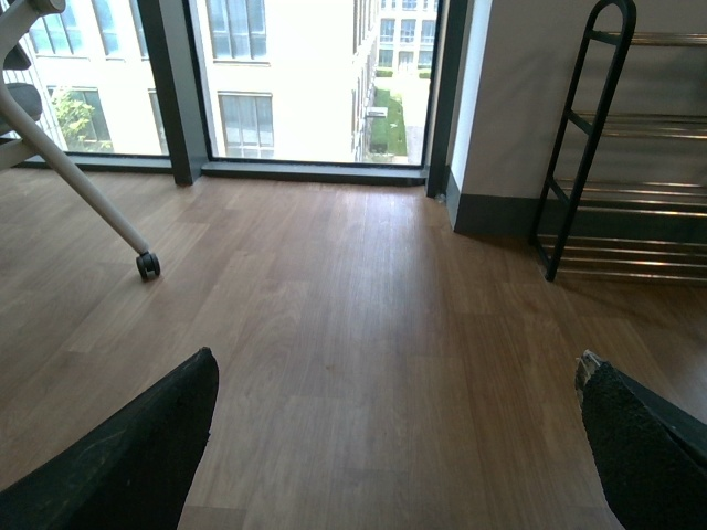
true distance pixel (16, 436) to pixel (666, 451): 0.815 m
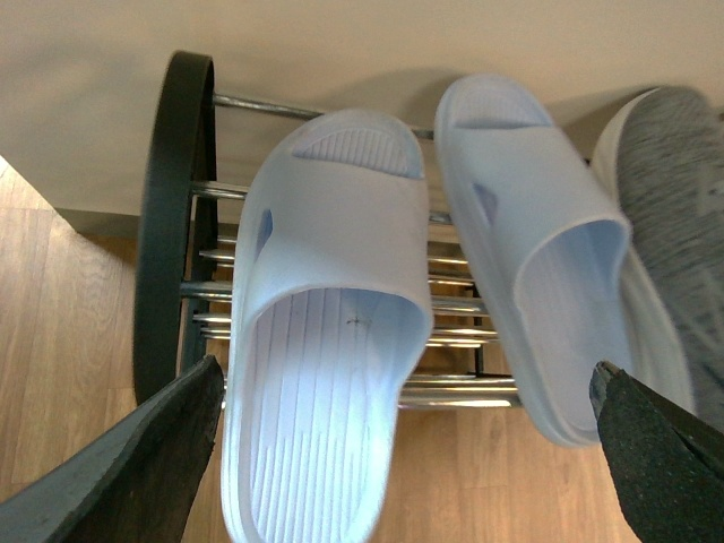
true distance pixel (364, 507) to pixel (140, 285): 0.154 m
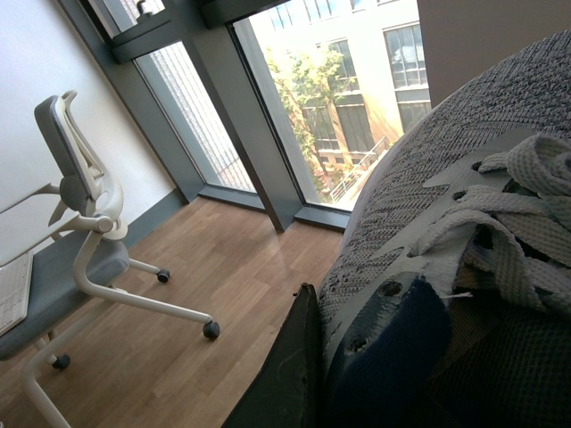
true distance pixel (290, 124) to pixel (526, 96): 1.318 m
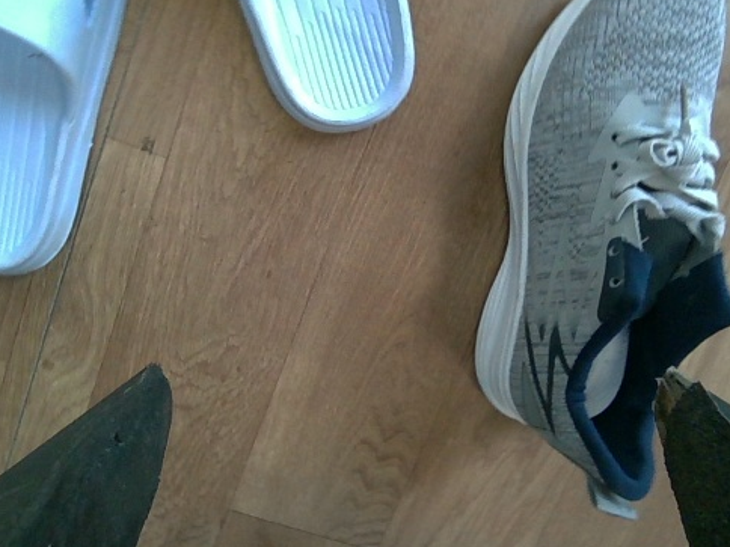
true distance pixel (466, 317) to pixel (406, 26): 0.174 m
